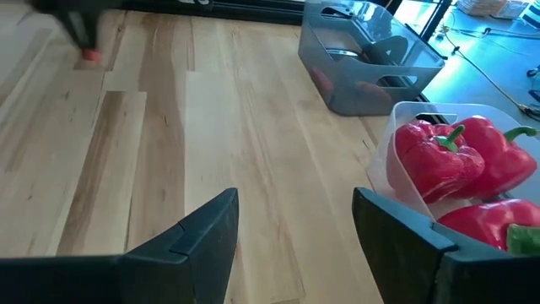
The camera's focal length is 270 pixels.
Lining up the fingers on the dark grey plastic bin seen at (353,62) means moving them 77 millimeters right and 43 millimeters up.
In the gripper's forward direction, the gap from the tips to the dark grey plastic bin measures 229 millimeters.
Centering the tool tip on the small red pepper seen at (443,164) calls for a sideways translation of 121 millimeters right.
The lateral correction needed for the green stem seen at (524,131) is to the right.
The green stem seen at (524,131) lies ahead of the gripper tips, along the gripper axis, by 140 millimeters.
